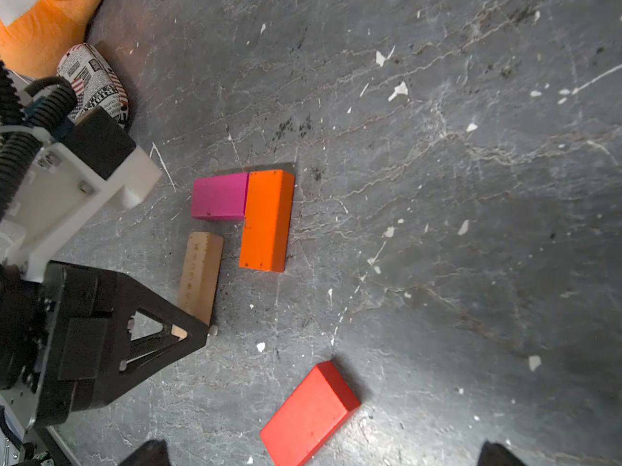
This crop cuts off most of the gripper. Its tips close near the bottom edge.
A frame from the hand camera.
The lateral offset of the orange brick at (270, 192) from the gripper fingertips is 3.9 centimeters left.
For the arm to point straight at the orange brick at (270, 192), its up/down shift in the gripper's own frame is 4.1 centimeters up.
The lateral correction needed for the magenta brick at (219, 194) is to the left.
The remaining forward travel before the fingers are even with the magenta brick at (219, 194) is 16.6 centimeters.
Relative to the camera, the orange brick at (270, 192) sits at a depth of 20.3 centimeters.
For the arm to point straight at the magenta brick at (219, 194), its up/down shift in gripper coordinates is 3.4 centimeters up.
